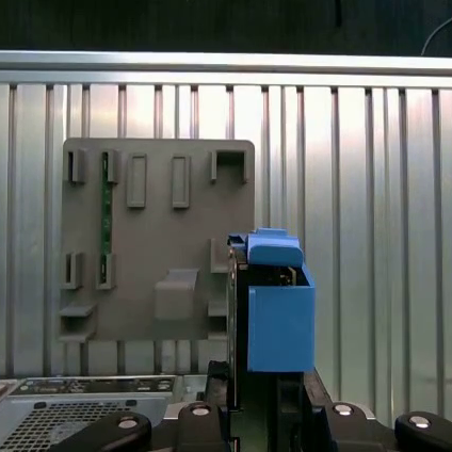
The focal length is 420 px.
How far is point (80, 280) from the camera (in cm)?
43.9
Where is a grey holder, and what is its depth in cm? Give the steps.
Pixel: (154, 206)
Opposite edges: (156, 339), (158, 140)
Span in pixels = sqrt((158 - 156)^2 + (339 - 140)^2) = 199 px
Physical span: about 21.4 cm
Distance from the camera = focal length * physical span / span in pixels = 420 * 21.4 / 199 = 45.2 cm
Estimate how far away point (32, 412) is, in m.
0.36
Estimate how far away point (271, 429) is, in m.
0.13
